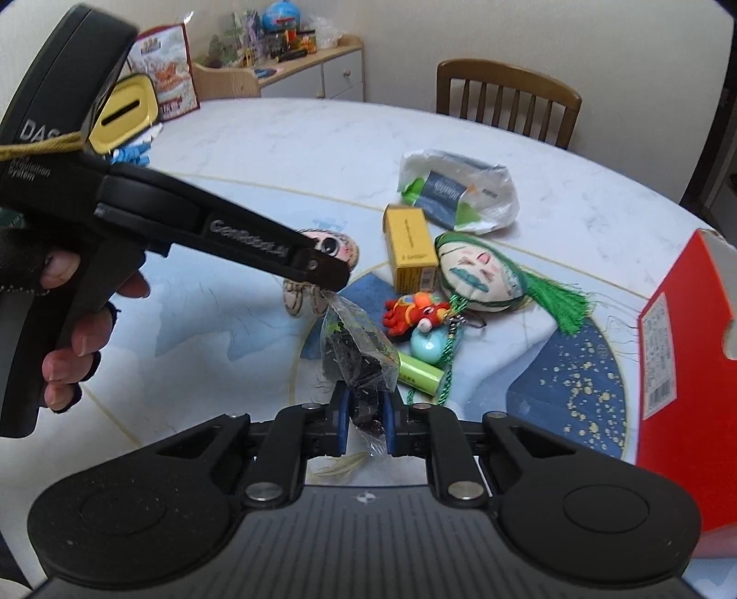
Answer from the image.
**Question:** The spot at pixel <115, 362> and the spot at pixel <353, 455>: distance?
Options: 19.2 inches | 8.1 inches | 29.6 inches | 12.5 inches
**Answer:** 8.1 inches

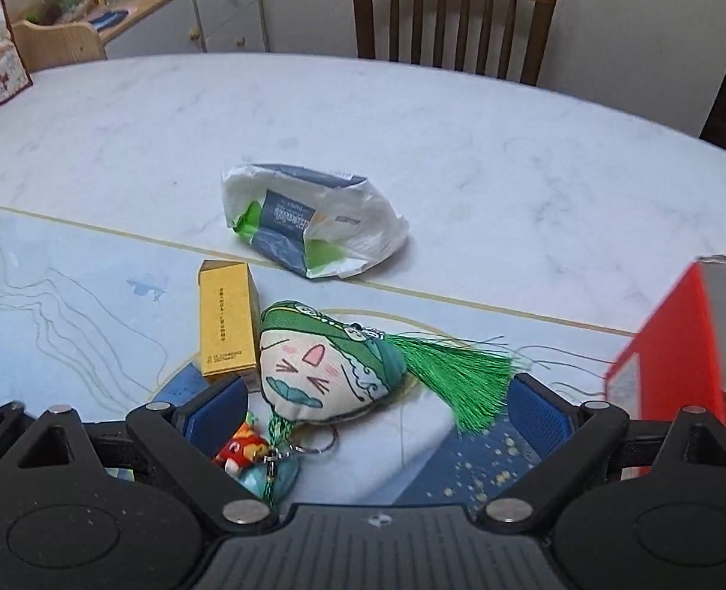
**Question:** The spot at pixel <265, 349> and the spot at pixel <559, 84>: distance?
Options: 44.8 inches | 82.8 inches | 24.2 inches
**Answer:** 44.8 inches

